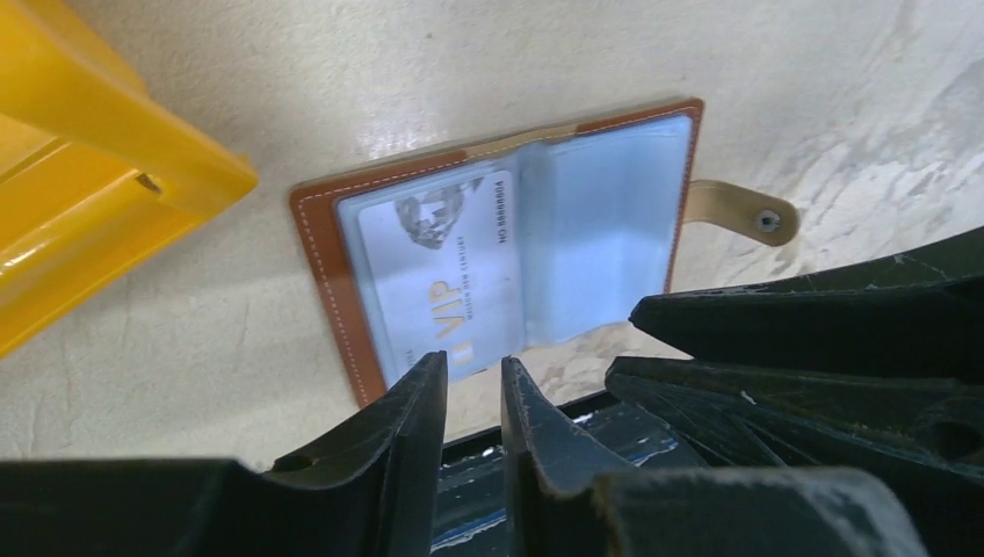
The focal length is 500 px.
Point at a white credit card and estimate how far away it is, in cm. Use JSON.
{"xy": [439, 234], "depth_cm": 17.3}
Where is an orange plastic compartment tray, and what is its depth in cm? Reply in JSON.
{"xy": [70, 234], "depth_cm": 9.6}
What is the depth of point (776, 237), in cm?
21.5
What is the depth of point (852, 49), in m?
0.228
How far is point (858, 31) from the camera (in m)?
0.224
